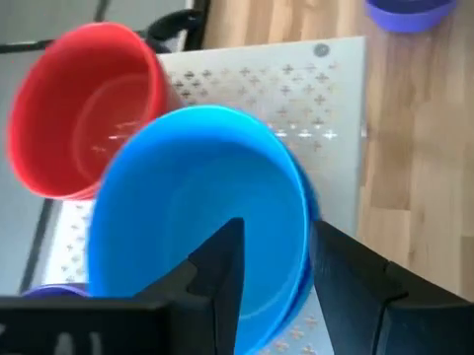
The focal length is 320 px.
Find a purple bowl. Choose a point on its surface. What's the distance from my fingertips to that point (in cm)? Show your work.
Where the fingertips would meet: pixel (282, 236), depth ≈ 11.0 cm
Purple bowl: pixel (405, 16), depth ≈ 31.1 cm
Ahead = object depth - fingertip depth = 31.1 - 11.0 = 20.1 cm
Right of the fingertips ≈ 13.9 cm
Down from the fingertips ≈ -18.0 cm
Total distance = √(ahead² + right² + down²) = √(20.1² + 13.9² + (-18.0)²) = 30.4 cm
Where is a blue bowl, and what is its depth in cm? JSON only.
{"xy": [205, 171], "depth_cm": 18.5}
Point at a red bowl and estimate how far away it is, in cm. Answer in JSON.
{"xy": [96, 92], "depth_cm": 23.7}
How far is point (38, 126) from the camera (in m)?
0.223
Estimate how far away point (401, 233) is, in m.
0.304
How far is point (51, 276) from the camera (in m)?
0.259
